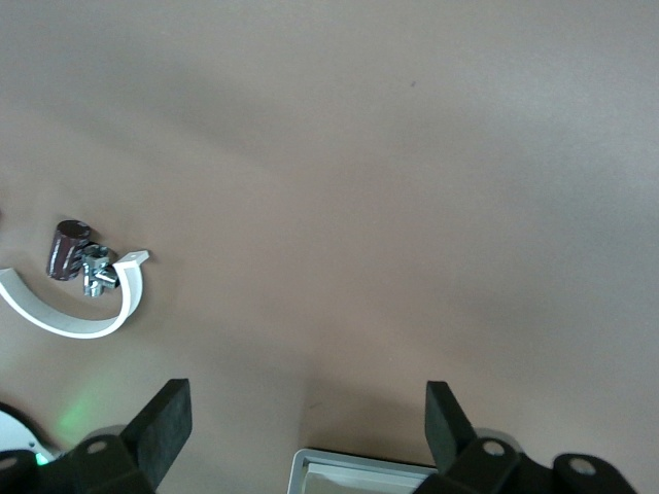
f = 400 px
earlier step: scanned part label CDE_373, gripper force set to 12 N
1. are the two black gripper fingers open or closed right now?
open, spread apart
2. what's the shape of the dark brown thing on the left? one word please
cylinder
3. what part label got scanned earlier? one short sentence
the scanned part label was CDE_373.
4. Which lies at a shorter distance from the camera: the surface at (288,383) or the surface at (589,99)?
the surface at (589,99)
5. Tell me how far into the scene the curved white clip @ (72,320) sits, measured from the camera. In mm, please. No need to be exact.
464 mm
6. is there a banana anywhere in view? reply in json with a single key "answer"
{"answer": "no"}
